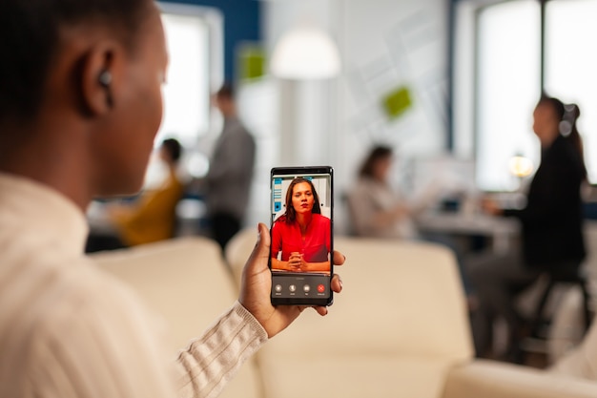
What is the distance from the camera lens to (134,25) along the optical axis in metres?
0.43

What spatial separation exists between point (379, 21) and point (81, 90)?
224 inches

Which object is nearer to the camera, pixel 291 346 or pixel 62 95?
pixel 62 95

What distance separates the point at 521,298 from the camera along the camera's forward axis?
394cm

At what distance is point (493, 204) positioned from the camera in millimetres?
3602

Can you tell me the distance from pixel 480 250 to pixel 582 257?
233cm

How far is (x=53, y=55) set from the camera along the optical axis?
0.39m

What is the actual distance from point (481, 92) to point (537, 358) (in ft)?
9.52

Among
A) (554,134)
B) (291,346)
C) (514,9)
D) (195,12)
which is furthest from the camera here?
(195,12)

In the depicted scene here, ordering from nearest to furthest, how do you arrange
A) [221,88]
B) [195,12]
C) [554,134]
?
[554,134] → [221,88] → [195,12]

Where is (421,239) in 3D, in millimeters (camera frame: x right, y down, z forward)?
(757, 248, 4633)

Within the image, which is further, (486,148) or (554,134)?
(486,148)

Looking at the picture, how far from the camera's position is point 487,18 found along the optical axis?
5840 millimetres

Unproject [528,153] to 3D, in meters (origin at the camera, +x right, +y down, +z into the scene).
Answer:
(1.61, -0.32, 5.25)

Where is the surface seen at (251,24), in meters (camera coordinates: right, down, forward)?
(-0.43, -1.60, 6.86)

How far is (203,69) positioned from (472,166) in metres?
2.74

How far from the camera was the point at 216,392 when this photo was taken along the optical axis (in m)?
0.69

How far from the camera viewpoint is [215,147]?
14.0ft

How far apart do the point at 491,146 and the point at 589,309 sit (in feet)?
9.74

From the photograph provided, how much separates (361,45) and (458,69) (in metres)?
0.83

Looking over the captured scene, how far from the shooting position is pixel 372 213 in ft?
12.3

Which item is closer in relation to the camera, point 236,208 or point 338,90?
point 236,208

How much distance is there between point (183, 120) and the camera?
21.1ft
